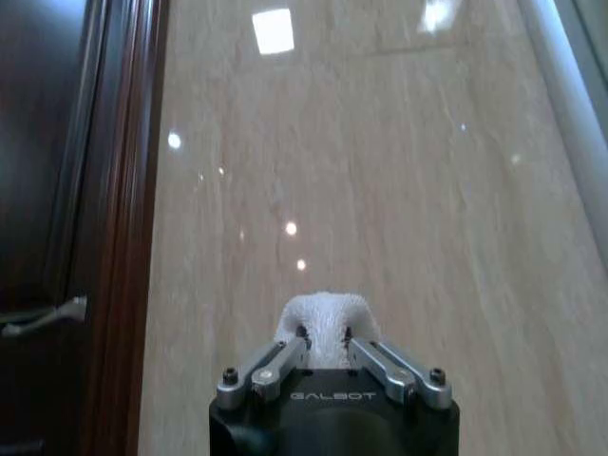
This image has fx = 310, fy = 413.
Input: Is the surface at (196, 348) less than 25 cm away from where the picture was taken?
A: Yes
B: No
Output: B
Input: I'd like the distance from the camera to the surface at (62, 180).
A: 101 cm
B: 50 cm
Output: B
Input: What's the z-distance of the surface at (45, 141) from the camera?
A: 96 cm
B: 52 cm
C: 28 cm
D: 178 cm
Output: B
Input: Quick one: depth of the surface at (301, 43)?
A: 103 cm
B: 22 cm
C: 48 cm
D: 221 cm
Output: C
